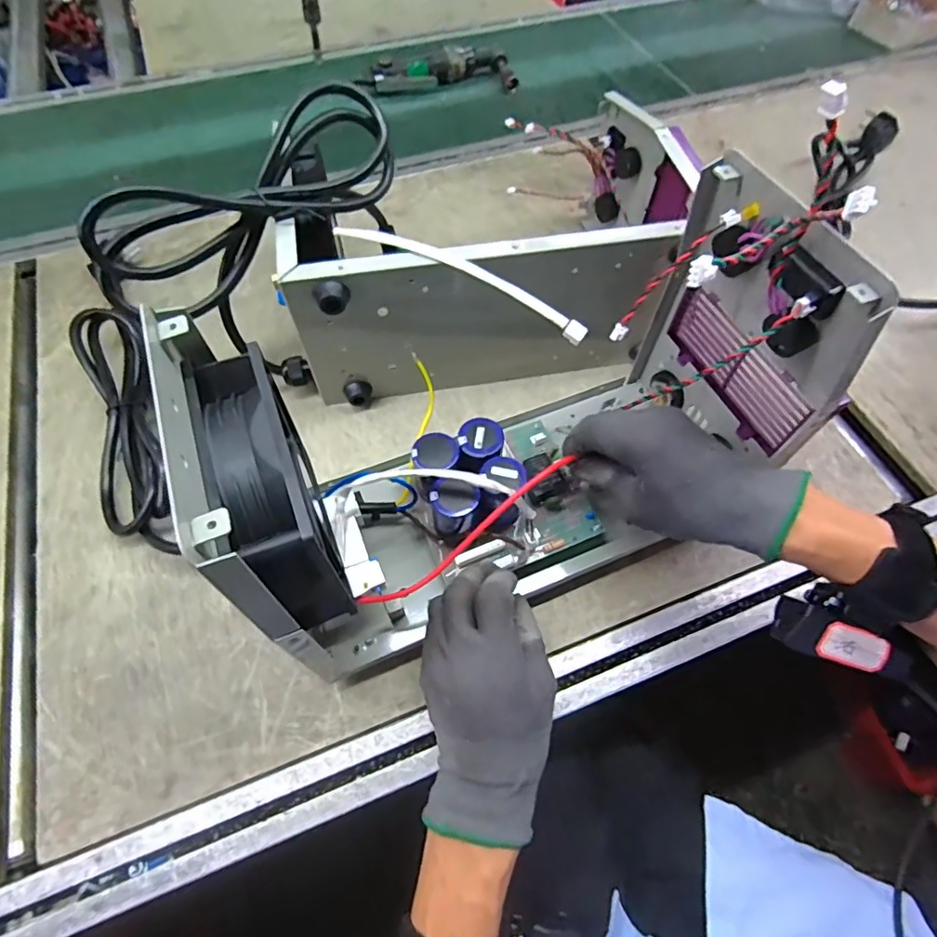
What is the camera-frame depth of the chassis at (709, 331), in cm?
35.2
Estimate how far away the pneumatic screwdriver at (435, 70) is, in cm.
79.2
